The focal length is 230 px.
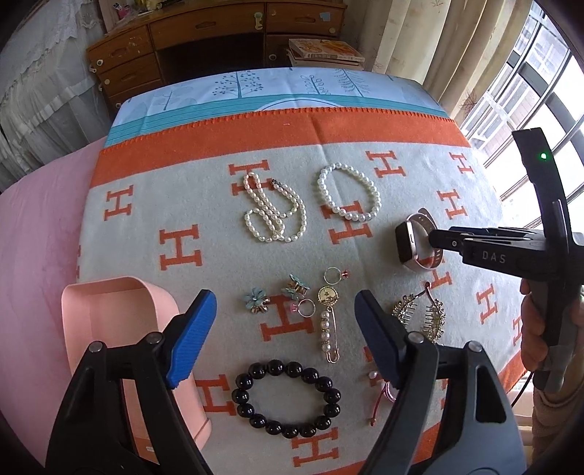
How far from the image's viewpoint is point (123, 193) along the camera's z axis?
0.747 ft

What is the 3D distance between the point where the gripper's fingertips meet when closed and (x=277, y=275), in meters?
0.07

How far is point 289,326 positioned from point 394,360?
5.23 inches

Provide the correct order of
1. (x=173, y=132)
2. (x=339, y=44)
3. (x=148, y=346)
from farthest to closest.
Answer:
(x=339, y=44) > (x=173, y=132) > (x=148, y=346)

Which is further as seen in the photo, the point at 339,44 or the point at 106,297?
the point at 339,44

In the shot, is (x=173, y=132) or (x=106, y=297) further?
(x=173, y=132)

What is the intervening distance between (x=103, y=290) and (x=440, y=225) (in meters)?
0.39

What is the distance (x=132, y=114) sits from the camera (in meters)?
0.29

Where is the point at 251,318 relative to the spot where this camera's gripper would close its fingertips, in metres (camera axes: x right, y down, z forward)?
(-0.031, 0.045, 0.057)

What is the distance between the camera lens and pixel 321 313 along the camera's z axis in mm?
192

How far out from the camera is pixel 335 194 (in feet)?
0.79

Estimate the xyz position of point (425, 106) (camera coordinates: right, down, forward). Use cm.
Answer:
(28.7, -25.3, 34.6)

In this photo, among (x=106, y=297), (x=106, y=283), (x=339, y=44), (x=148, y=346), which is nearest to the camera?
(x=148, y=346)

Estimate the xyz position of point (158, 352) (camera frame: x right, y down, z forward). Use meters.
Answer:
(-0.048, 0.047, 0.065)

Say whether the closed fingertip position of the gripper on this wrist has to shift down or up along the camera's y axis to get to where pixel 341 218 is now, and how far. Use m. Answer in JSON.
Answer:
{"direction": "up", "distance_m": 0.046}

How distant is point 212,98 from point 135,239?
24.4 centimetres

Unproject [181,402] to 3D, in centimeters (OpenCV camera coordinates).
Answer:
(-7.9, 13.2, 11.8)

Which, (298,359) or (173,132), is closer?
(298,359)

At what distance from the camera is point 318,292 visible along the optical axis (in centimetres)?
19.9

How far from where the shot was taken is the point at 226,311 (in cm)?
18.8

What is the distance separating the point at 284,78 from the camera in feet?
1.09

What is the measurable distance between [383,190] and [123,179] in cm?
33.3

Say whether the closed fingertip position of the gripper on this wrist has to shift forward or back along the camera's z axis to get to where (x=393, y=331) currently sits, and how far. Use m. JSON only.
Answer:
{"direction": "back", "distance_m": 0.054}

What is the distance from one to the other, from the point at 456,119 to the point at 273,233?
53.8 centimetres

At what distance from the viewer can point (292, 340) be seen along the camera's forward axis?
18.1 centimetres

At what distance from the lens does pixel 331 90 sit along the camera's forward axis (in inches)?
12.85

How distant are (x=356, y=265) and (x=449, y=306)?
13.1cm
